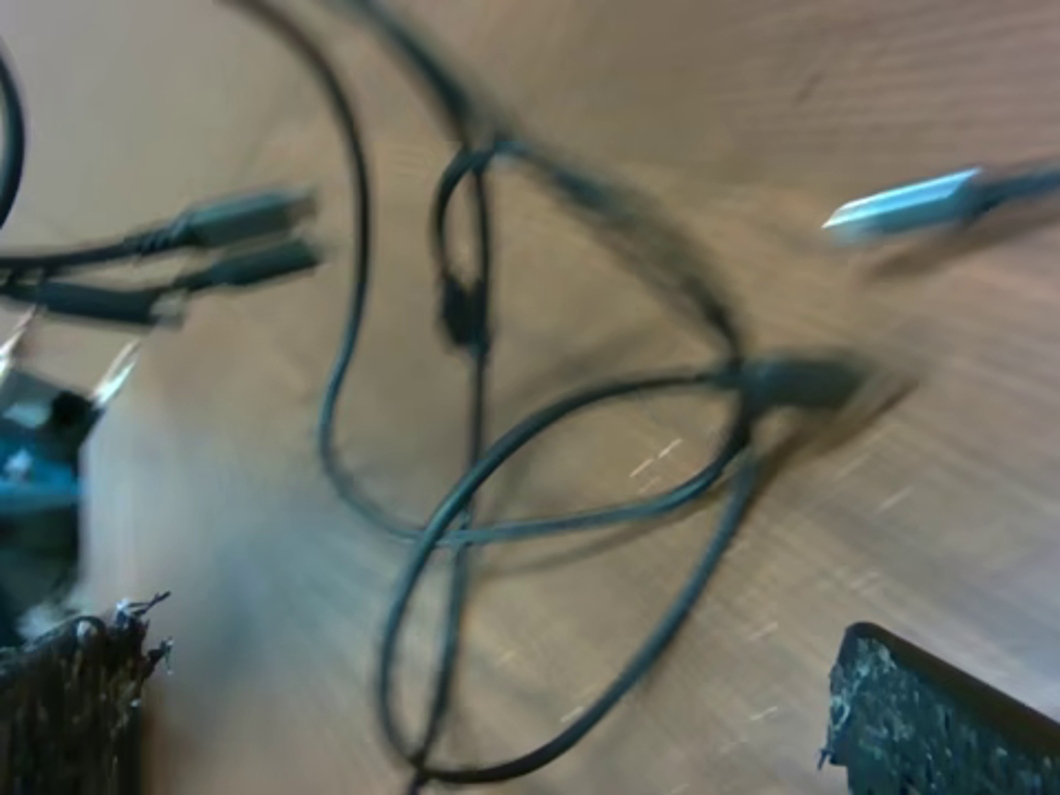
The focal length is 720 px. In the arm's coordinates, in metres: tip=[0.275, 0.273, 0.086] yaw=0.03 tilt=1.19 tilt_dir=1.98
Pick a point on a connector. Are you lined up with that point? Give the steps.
Connector: pixel (933, 202)
Where the gripper would land if it went straight down: (798, 750)
Offset right in the picture ≈ 0.068 m
Offset up in the picture ≈ 0.118 m
Picture right, in the arm's axes = (cos(yaw), sin(yaw)) = (cos(0.03), sin(0.03)) = (1.000, 0.030)
Picture up, in the arm's axes = (-sin(yaw), cos(yaw)) = (-0.030, 1.000)
Move = offset right · picture right + offset up · picture up = 0.068 · (1.000, 0.030) + 0.118 · (-0.030, 1.000) = (0.064, 0.120) m
Target = tip + move = (0.275, 0.273) + (0.064, 0.120) = (0.339, 0.393) m
Distance to move = √(0.064² + 0.120²) = 0.136 m
Lined up (within 0.02 m)? 0.136 ≥ 0.02, so no
